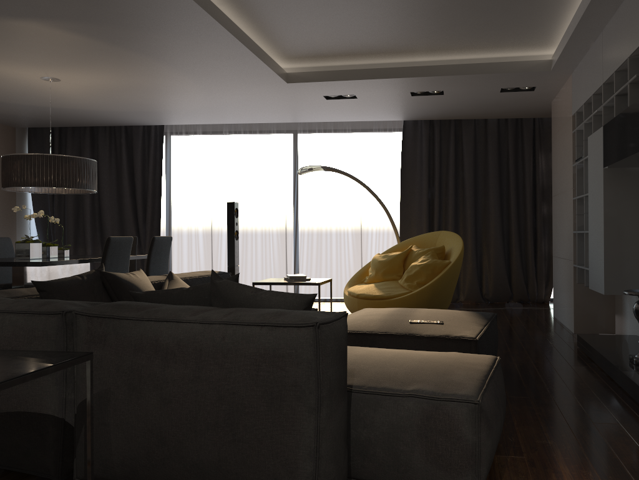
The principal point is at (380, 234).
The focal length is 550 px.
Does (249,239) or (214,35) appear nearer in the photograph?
(214,35)

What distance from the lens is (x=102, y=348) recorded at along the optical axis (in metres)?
2.04

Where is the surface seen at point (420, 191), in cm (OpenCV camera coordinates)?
(56, -59, 752)

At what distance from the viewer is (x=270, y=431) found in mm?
1807

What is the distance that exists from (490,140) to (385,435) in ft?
19.6

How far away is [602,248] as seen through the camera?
4.21 meters

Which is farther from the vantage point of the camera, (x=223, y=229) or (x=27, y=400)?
(x=223, y=229)

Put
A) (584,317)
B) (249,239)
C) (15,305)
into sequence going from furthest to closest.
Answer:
1. (249,239)
2. (584,317)
3. (15,305)

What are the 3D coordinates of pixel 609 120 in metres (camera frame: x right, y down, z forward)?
(1.67, -0.82, 3.97)

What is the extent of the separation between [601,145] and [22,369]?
3936 millimetres

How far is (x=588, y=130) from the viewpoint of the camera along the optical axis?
4.80 m

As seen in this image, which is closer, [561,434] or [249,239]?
[561,434]

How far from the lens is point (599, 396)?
10.6 ft

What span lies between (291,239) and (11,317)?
5.79 metres

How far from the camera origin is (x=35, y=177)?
4967mm

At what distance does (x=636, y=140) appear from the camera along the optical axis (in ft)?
11.1

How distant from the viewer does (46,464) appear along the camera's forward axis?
2.13m

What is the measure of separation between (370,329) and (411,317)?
0.33 meters

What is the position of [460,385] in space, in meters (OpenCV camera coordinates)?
(0.30, 0.56, 2.05)

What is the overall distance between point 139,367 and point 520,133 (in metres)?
6.45

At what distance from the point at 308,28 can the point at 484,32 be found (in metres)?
1.50

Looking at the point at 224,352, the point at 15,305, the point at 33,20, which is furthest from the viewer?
the point at 33,20

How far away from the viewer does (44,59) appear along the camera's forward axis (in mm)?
4765
